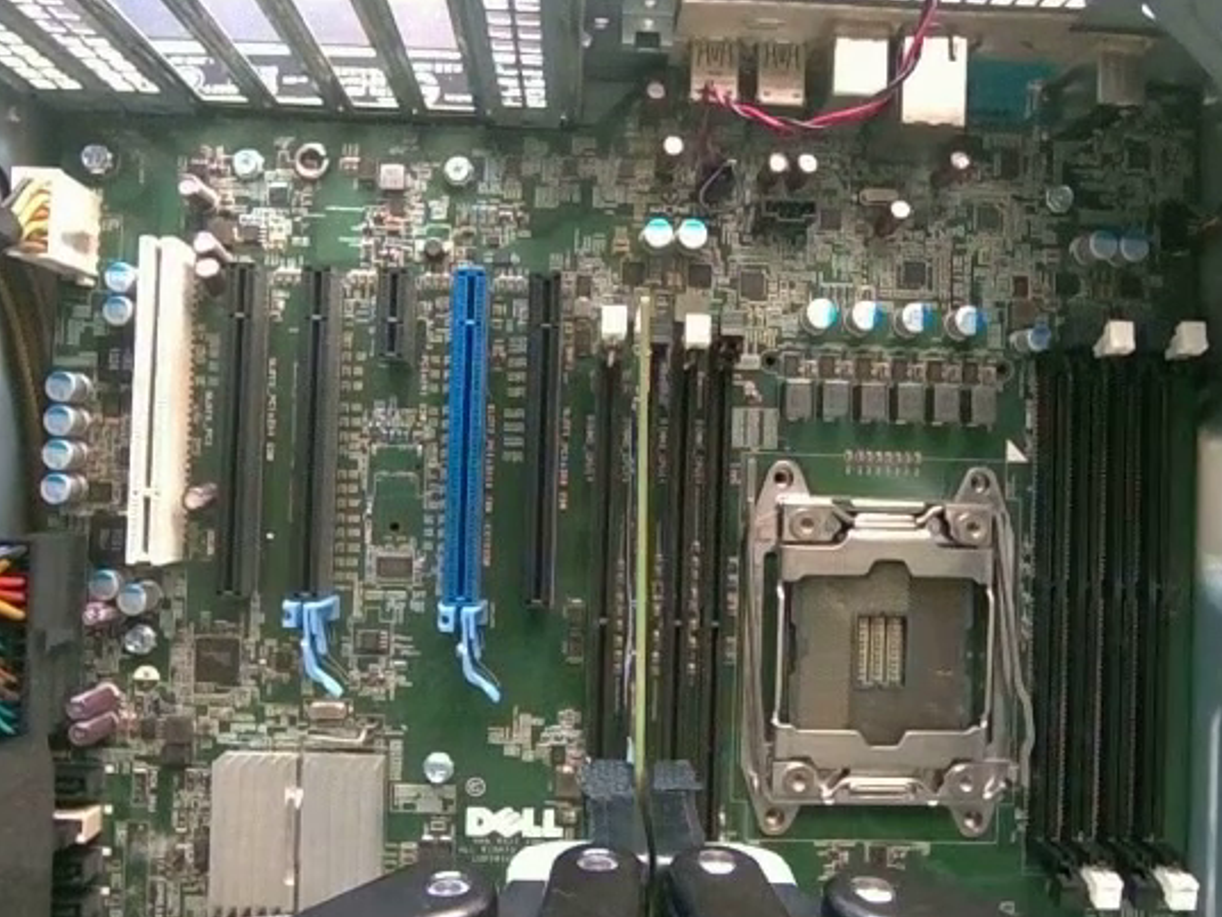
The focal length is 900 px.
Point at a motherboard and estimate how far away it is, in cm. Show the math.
Pixel: (495, 461)
Opposite edges: (90, 539), (1187, 527)
Span in pixels = sqrt((1187 - 90)^2 + (539 - 527)^2) = 1097 px
Physical span ≈ 31.1 cm
Depth = focal length * physical span / span in pixels = 900 * 31.1 / 1097 = 25.5 cm
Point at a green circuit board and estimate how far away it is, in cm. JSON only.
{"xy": [557, 204], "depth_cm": 25.5}
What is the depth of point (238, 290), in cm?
24.3
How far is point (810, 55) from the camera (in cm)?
24.3
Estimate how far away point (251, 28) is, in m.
0.205
